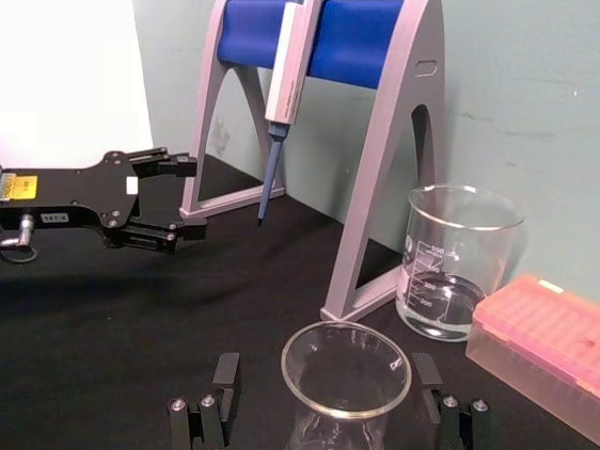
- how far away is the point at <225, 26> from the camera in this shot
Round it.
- It's 49 centimetres away.
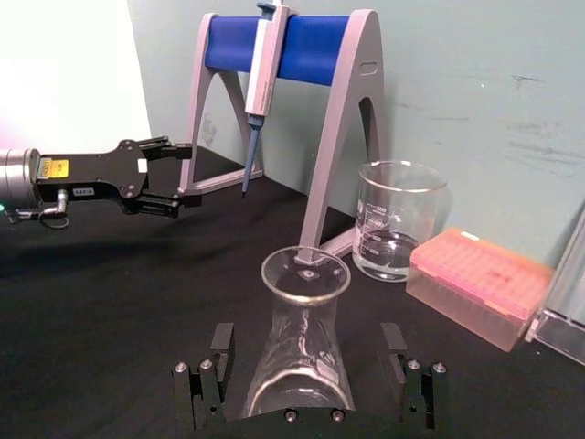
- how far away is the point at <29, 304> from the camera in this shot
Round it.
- It's 37 centimetres away.
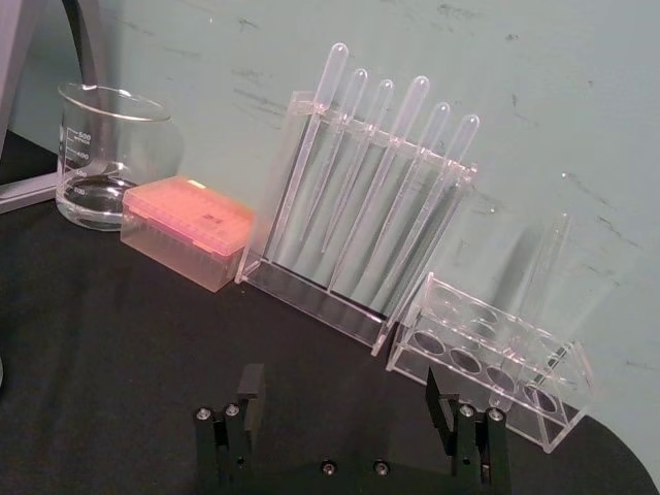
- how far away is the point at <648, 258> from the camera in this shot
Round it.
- It's 34 centimetres away.
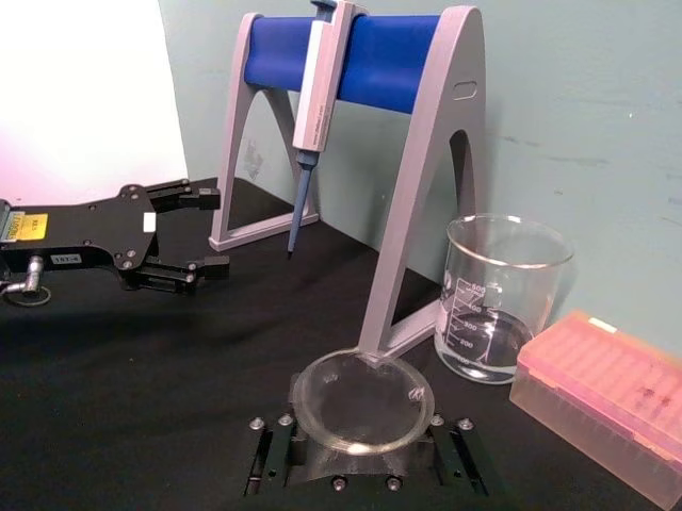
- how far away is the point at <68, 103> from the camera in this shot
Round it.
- It's 85 centimetres away.
